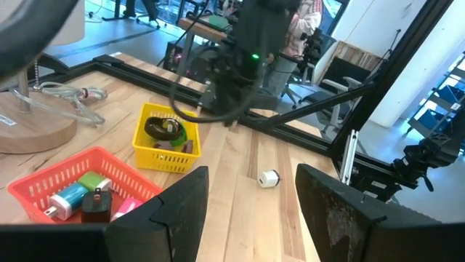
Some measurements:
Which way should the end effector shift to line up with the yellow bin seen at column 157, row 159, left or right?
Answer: Left
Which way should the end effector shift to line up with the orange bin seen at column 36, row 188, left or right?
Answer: Left
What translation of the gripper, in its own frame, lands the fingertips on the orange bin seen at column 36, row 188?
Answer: Left 24.6 cm / down 10.1 cm / forward 14.1 cm
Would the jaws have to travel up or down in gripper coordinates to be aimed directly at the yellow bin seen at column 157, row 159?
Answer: Down
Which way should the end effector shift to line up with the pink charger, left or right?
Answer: Left
